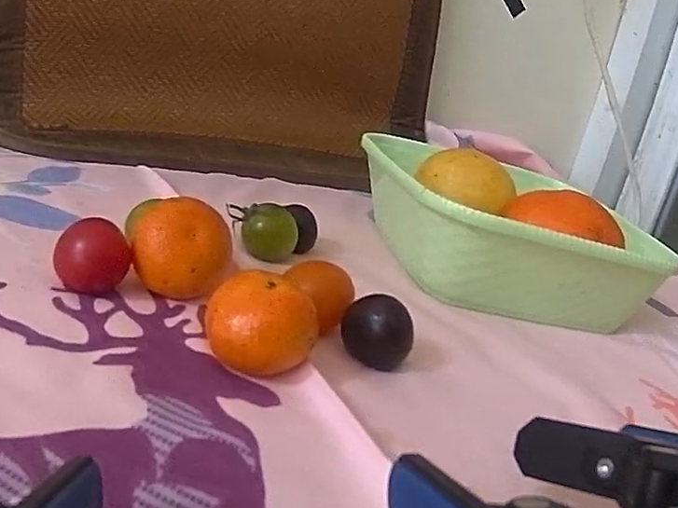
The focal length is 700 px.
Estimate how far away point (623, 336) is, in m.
0.369
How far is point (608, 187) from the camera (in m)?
0.721
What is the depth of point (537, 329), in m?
0.344
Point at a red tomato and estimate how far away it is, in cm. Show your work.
Pixel: (90, 257)
Edge pixels: (53, 255), (131, 255)
Apparent span = 131 − 53 = 78 px
Real span ≈ 3.1 cm
Depth = focal length × real span ÷ apparent span = 700 × 3.1 ÷ 78 = 27.8 cm
